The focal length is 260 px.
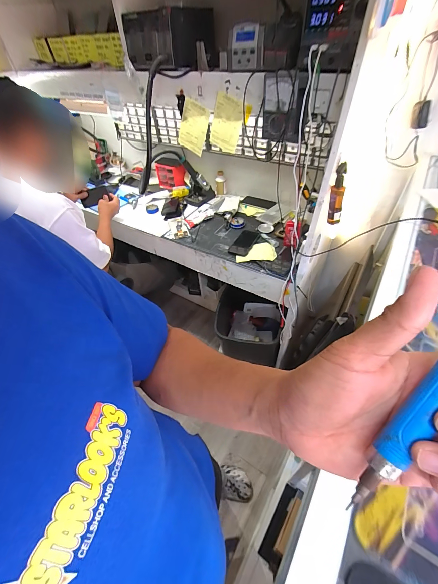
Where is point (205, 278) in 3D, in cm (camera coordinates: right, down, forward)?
(-9.0, -8.6, 167.3)

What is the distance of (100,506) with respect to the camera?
0.483ft

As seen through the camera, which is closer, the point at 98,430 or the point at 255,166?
the point at 98,430

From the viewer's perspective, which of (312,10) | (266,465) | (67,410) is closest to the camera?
(67,410)

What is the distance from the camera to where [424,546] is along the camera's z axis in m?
0.237

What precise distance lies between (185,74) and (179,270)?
1180mm

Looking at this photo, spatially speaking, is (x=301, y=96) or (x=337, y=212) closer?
(x=301, y=96)

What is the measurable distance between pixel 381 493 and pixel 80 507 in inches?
11.27

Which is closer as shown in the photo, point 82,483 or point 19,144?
point 82,483

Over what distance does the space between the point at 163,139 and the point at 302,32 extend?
698 mm

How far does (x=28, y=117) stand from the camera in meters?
0.759

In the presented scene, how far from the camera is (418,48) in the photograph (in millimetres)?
696

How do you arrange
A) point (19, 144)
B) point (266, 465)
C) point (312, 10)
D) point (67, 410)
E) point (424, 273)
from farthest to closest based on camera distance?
1. point (266, 465)
2. point (19, 144)
3. point (312, 10)
4. point (67, 410)
5. point (424, 273)

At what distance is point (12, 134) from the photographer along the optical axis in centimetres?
79.4

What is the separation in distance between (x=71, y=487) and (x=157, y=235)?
40.49 inches

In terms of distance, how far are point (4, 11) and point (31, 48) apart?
0.330 ft

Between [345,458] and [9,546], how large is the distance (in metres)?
0.181

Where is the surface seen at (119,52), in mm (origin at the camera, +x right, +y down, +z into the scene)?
(-320, -770, 832)

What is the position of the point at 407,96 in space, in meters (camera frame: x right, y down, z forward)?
(0.561, -0.580, 0.767)

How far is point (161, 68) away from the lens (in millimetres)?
742

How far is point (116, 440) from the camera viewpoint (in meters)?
0.167

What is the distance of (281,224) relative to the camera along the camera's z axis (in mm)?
1104

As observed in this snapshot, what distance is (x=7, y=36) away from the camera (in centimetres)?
90.6
